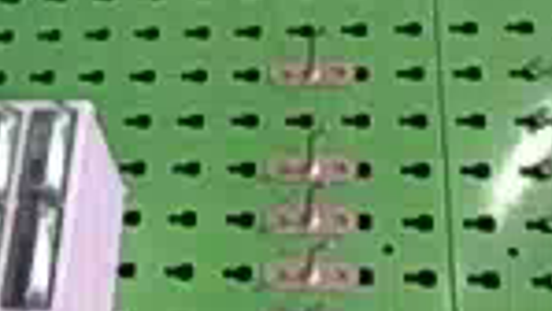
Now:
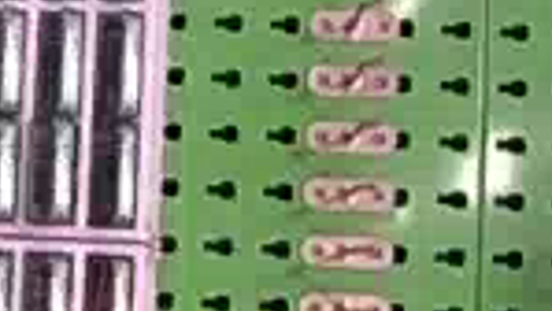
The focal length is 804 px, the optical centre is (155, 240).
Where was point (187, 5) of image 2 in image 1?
[130, 309]
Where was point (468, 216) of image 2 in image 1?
out of view
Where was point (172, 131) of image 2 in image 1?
out of view
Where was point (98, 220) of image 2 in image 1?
out of view
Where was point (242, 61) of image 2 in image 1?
out of view
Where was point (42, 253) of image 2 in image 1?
out of view
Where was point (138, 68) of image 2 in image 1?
out of view
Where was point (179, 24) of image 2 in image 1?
out of view
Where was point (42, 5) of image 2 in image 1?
out of view
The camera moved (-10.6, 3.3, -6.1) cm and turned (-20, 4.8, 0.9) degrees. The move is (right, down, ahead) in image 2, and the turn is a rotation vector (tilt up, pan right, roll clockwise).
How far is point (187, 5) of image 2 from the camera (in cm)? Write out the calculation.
Same point in image 1: (130, 309)
Lens distortion: small
With the camera's turn undone = (130, 309) rotated by (20, -4.8, -0.9) degrees = (59, 23)
Disparity in x = 59 − 187 = -128 px
Pixels from centre = 59 − 155 = -96 px
Depth = (focal length × move right − pixels from centre × move ahead) ÷ disparity = (804 × (-10.6) − (-96) × (-6.1)) ÷ (-128) = (-8522.4 − 585.6) ÷ (-128) = -9108 ÷ (-128) = 71.2 cm
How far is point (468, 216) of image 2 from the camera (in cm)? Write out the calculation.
Same point in image 1: out of view, so can't triangulate
Depth by eye ≈ 69.0 cm
